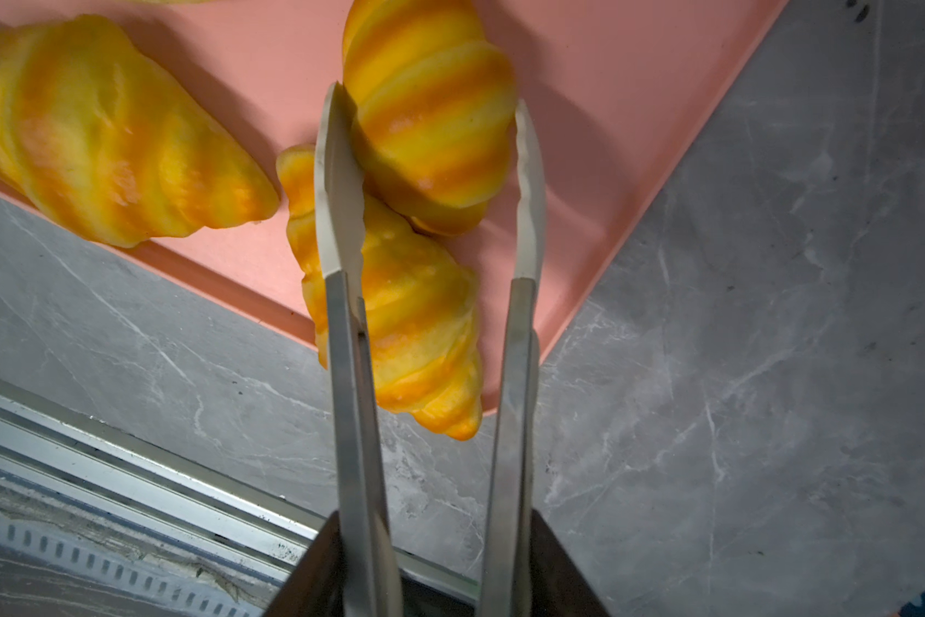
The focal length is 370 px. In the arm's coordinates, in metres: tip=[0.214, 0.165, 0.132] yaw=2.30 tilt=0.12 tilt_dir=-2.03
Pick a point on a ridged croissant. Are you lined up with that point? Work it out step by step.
Ridged croissant: at (47, 97)
Going straight down, the gripper lands at: (435, 379)
Offset right in the picture ≈ -0.137 m
Offset up in the picture ≈ 0.102 m
Picture right, in the arm's axes = (cos(yaw), sin(yaw)) = (cos(2.30), sin(2.30)) = (-0.666, 0.746)
Picture up, in the arm's axes = (-sin(yaw), cos(yaw)) = (-0.746, -0.666)
Move = offset right × picture right + offset up × picture up = -0.137 × (-0.666, 0.746) + 0.102 × (-0.746, -0.666) = (0.015, -0.170) m
Target = tip + move = (0.214, 0.165) + (0.015, -0.170) = (0.229, -0.005) m
Distance to move = √(0.015² + (-0.170)²) = 0.171 m
Lined up (within 0.02 m)? 0.171 ≥ 0.02, so no
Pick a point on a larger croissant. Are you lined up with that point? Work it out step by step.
Larger croissant: at (431, 87)
Going straight down, the gripper lands at: (435, 379)
Offset right in the picture ≈ -0.003 m
Offset up in the picture ≈ 0.105 m
Picture right, in the arm's axes = (cos(yaw), sin(yaw)) = (cos(2.30), sin(2.30)) = (-0.666, 0.746)
Picture up, in the arm's axes = (-sin(yaw), cos(yaw)) = (-0.746, -0.666)
Move = offset right × picture right + offset up × picture up = -0.003 × (-0.666, 0.746) + 0.105 × (-0.746, -0.666) = (-0.076, -0.072) m
Target = tip + move = (0.214, 0.165) + (-0.076, -0.072) = (0.138, 0.093) m
Distance to move = √((-0.076)² + (-0.072)²) = 0.105 m
Lined up (within 0.02 m)? 0.105 ≥ 0.02, so no
